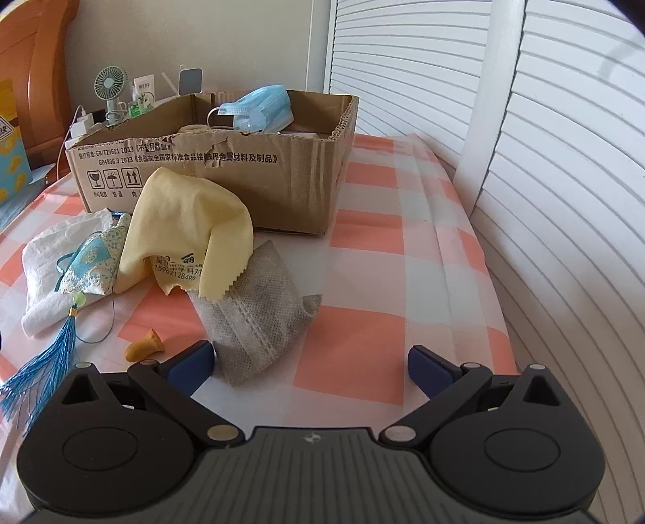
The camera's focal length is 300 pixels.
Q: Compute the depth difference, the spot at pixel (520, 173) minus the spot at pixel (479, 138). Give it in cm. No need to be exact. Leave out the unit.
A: -4
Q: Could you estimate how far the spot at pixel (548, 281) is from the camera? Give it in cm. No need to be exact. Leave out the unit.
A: 23
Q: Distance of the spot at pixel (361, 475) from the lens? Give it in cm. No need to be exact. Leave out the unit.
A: 4
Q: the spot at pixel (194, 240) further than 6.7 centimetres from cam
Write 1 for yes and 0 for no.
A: 1
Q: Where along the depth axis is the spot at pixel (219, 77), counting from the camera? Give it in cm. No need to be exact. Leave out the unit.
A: 80
